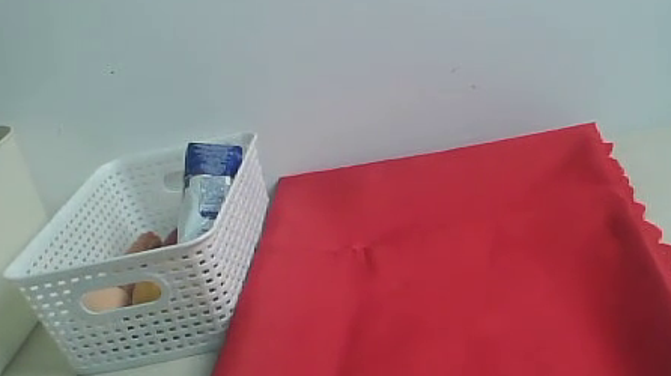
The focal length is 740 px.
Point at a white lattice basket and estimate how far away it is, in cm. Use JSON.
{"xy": [80, 245], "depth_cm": 59.2}
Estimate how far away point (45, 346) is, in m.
0.581
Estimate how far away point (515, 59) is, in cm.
66.7
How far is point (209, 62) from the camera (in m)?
0.644
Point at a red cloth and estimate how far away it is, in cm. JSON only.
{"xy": [501, 274], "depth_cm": 51.9}
